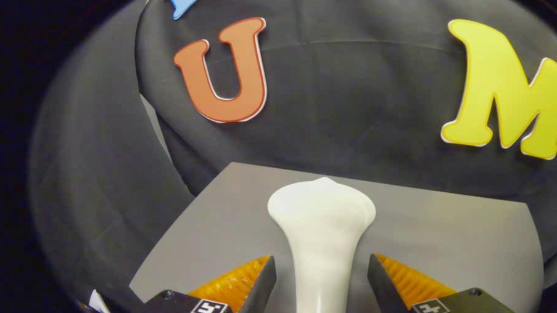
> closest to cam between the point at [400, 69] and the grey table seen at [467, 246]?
The grey table seen at [467, 246] is closest.
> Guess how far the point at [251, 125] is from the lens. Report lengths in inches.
19.2 in, roughly.
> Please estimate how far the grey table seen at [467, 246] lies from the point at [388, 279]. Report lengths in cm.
About 11.4 cm apart.
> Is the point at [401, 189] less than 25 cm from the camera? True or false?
True
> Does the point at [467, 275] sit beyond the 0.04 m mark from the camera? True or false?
True
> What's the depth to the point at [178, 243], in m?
0.189 m from the camera.
